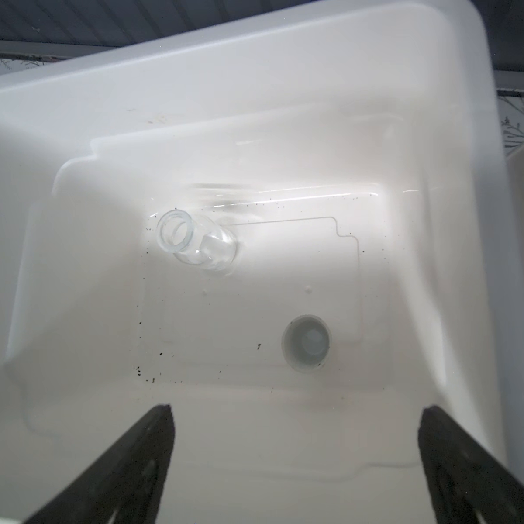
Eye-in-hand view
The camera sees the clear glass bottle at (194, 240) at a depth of 246 millimeters.
